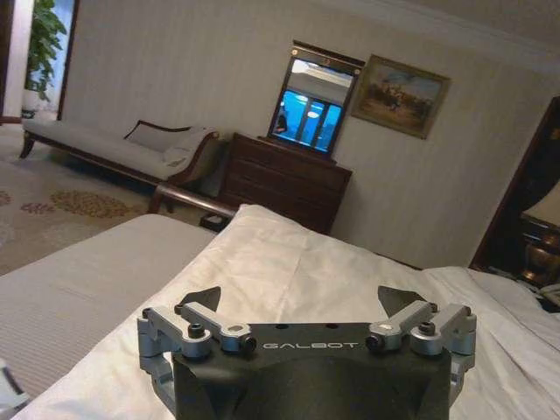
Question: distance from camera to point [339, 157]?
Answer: 3.63 m

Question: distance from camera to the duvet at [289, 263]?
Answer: 1.24 m

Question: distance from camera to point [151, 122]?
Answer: 3.77 m

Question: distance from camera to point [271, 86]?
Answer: 3.54 m

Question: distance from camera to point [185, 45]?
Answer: 3.57 m

